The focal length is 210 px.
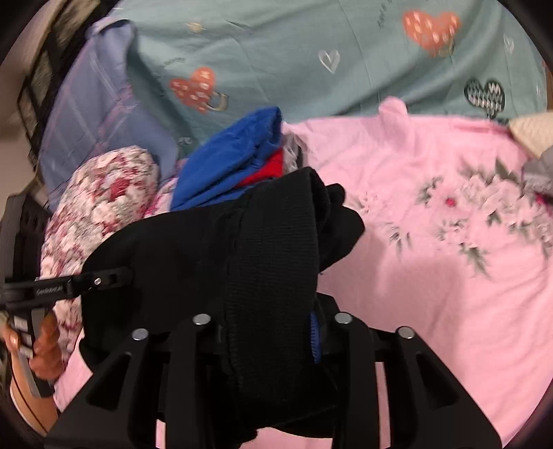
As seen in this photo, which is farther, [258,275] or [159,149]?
[159,149]

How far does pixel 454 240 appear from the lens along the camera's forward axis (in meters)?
0.184

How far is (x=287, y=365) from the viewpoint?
0.255 ft

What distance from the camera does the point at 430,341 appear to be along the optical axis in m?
0.133

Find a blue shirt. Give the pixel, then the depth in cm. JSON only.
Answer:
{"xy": [228, 159], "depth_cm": 30.3}

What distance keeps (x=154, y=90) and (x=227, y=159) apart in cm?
43.4

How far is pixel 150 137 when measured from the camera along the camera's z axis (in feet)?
1.652

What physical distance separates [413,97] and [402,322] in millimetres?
429

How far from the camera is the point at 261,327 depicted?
86mm

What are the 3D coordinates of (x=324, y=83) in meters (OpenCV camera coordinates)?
(0.107, -0.301, 0.371)

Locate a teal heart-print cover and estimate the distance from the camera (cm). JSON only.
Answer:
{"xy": [283, 52], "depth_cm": 33.6}

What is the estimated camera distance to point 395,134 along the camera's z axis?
296mm

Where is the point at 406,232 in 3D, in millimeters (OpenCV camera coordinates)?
(160, 9, 221)

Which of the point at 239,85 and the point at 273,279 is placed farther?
the point at 239,85

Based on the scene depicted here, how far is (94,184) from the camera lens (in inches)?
17.47

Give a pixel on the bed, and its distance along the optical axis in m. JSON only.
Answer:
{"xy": [432, 293], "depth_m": 0.163}

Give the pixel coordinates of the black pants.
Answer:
(214,242)

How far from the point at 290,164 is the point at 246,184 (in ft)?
0.241

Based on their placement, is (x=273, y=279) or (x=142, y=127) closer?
(x=273, y=279)

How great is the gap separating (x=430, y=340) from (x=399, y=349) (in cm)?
13.2

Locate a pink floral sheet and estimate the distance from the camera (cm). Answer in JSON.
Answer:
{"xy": [432, 263], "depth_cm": 18.3}

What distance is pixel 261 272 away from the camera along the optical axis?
9.9cm
